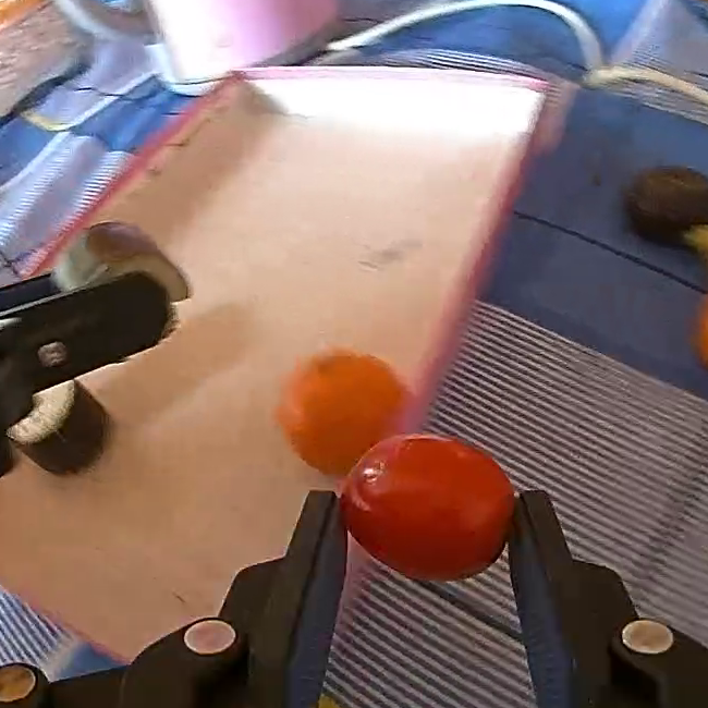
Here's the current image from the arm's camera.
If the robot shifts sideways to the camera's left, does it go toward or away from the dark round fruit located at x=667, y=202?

away from

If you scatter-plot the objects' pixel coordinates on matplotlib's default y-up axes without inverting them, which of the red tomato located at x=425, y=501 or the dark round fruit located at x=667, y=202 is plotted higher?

the red tomato

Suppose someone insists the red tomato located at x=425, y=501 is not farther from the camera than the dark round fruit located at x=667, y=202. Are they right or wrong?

right

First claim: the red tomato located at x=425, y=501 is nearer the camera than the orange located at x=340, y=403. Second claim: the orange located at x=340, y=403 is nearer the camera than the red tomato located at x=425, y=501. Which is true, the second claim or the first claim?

the first claim

